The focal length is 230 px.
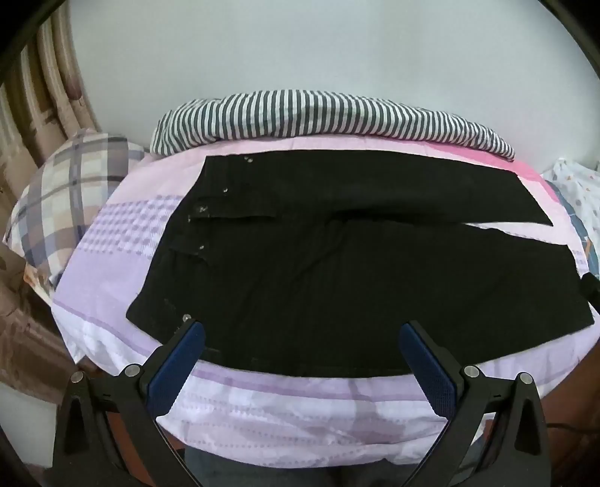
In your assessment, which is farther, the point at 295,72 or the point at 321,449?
the point at 295,72

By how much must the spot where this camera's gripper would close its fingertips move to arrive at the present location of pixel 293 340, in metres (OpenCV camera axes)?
(-0.008, 0.049, 0.080)

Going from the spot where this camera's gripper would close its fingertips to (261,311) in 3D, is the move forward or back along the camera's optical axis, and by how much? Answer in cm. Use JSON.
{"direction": "forward", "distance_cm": 9.9}

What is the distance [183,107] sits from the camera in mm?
437

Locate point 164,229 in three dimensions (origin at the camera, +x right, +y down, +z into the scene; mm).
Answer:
(-218, -37, 321)

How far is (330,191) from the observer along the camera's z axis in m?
0.318

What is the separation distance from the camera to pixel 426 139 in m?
0.458

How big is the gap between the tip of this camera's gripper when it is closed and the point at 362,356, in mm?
108

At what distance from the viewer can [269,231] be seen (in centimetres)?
29.0

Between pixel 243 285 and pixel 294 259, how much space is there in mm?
66

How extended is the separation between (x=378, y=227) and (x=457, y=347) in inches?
7.14

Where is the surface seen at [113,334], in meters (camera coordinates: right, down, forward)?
(-0.238, 0.103, 0.207)

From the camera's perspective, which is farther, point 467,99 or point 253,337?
point 467,99

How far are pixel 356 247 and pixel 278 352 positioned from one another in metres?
0.151

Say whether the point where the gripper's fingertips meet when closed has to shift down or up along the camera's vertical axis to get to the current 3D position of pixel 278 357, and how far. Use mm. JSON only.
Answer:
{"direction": "down", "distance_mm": 63}

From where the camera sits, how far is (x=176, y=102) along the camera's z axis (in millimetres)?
549

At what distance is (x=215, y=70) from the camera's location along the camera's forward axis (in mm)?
478

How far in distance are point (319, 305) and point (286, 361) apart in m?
0.066

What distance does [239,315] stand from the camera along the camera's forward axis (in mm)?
226

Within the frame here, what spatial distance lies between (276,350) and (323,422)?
82mm

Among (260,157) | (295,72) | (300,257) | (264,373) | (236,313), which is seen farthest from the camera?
(295,72)

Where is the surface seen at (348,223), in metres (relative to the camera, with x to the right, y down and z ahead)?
(0.062, -0.039, 0.298)

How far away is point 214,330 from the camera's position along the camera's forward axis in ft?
0.708

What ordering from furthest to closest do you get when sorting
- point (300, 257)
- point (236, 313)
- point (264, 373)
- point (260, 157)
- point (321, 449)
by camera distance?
point (260, 157) > point (300, 257) > point (236, 313) > point (264, 373) > point (321, 449)

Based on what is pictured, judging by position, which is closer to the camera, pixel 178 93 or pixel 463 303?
pixel 463 303

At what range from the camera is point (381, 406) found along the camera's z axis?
0.539ft

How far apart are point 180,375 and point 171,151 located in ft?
1.840
